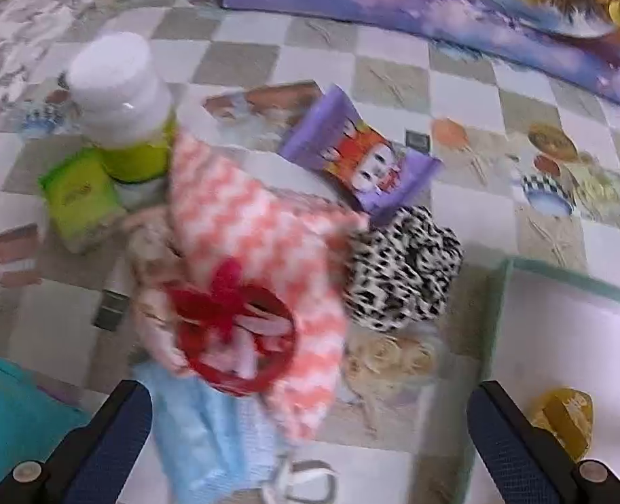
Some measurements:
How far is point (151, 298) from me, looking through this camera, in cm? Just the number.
20.8

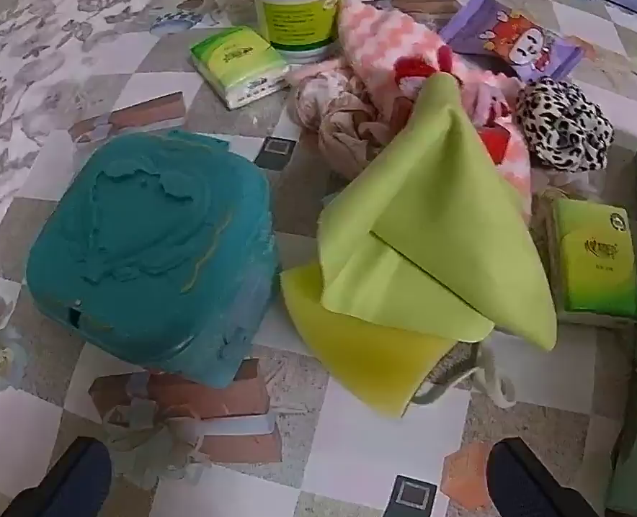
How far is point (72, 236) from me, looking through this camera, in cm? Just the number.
13.9

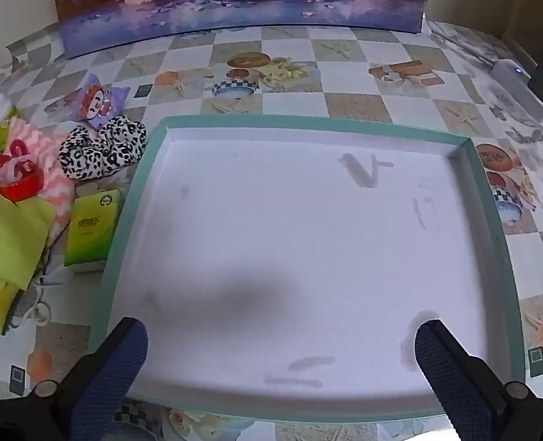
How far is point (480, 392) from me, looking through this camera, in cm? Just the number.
5.9

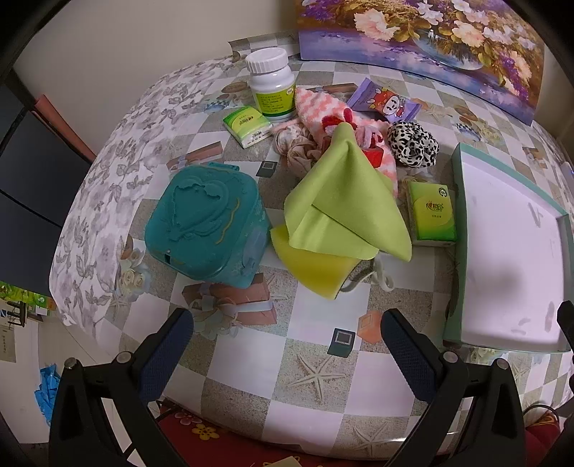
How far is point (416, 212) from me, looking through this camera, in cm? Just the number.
17.8

